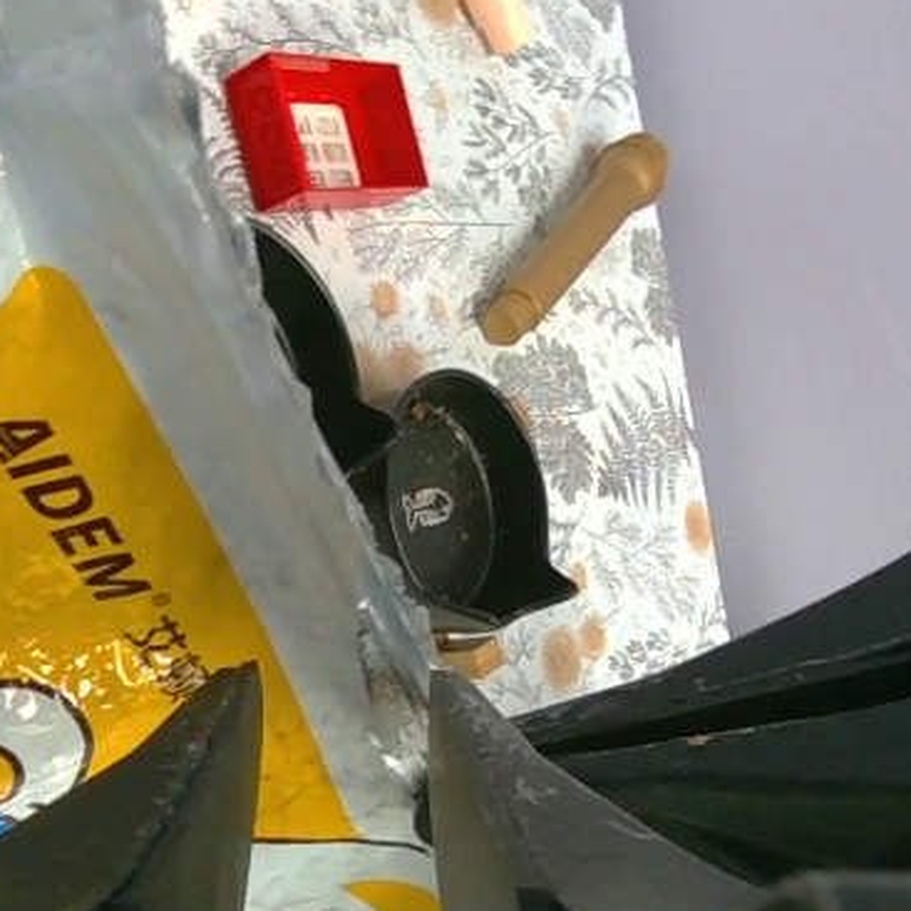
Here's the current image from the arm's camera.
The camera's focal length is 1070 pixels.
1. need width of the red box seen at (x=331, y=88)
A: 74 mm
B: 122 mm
A
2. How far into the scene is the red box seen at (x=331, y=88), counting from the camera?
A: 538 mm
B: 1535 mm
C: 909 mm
A
